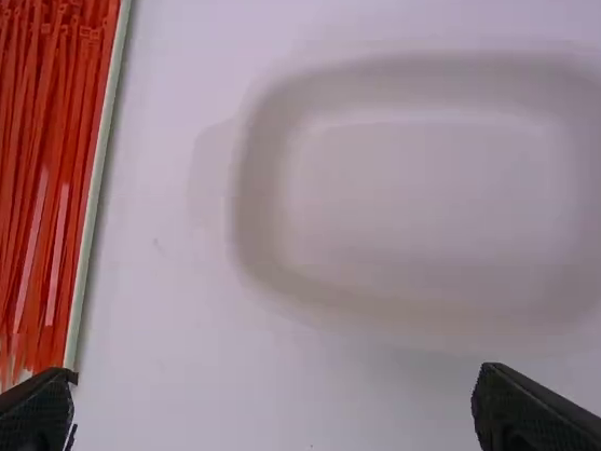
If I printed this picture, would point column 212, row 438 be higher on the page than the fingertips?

no

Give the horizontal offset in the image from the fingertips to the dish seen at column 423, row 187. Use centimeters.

8.1 to the right

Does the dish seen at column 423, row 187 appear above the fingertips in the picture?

yes

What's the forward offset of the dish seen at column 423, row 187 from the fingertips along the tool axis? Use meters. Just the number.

0.152

